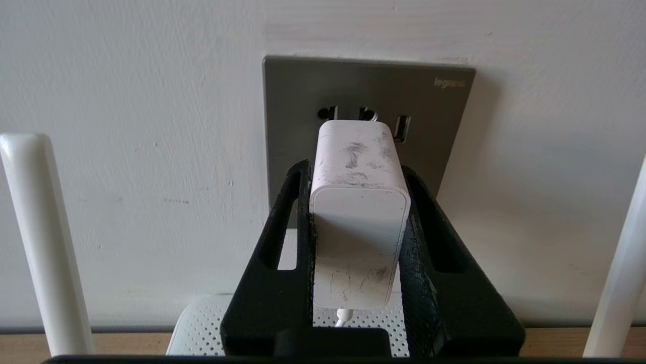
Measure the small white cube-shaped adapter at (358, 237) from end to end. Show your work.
Physical span ≈ 7.0 cm
Opposite edges: (356, 308), (362, 120)
Span in the image = √((362 − 356)² + (308 − 120)²) = 188 px
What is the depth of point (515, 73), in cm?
15.1
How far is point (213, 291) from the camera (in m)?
0.219
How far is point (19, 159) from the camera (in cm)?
10.9
